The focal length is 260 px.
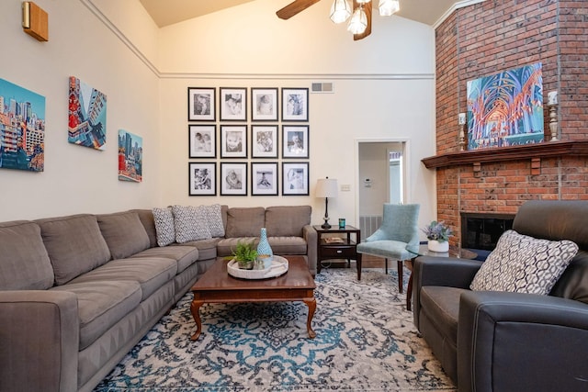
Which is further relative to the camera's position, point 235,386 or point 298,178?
point 298,178

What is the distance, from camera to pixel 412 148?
4355 mm

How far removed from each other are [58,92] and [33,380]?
218 cm

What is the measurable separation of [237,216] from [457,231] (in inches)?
130

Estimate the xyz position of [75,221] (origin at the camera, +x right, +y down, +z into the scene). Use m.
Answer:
(-1.73, 0.20, 2.07)

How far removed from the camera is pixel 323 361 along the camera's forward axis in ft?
5.56

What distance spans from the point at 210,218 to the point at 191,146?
133cm

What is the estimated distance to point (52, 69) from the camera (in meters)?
2.15

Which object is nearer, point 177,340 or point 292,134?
point 177,340

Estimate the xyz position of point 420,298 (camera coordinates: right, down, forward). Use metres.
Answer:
(0.89, 0.72, 1.83)

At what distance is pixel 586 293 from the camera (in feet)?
3.88

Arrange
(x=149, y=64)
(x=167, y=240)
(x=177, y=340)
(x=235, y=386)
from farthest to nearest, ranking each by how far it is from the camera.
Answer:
1. (x=149, y=64)
2. (x=167, y=240)
3. (x=177, y=340)
4. (x=235, y=386)

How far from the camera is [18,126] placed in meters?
1.85

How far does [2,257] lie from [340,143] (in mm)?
3903

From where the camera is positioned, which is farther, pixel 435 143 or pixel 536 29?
pixel 435 143

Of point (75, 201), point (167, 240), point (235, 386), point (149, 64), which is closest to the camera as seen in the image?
point (235, 386)

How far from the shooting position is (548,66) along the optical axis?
320 cm

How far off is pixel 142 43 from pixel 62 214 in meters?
2.65

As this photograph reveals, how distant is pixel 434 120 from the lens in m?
4.34

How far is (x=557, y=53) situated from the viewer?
315cm

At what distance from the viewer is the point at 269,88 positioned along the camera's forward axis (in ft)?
13.9

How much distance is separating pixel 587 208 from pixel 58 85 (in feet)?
12.4

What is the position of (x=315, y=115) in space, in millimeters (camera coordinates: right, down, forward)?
(354, -1326, 4273)
